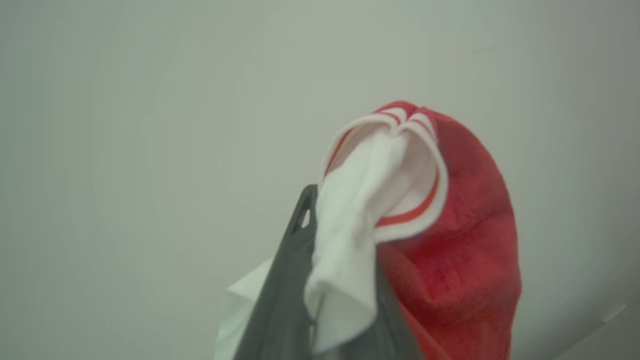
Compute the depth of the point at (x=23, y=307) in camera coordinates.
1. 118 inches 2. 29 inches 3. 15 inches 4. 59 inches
3. 15 inches
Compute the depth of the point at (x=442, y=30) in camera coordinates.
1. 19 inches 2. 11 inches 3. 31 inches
1. 19 inches
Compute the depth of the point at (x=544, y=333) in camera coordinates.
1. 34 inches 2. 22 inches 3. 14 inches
2. 22 inches
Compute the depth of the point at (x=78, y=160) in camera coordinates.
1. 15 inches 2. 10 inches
1. 15 inches
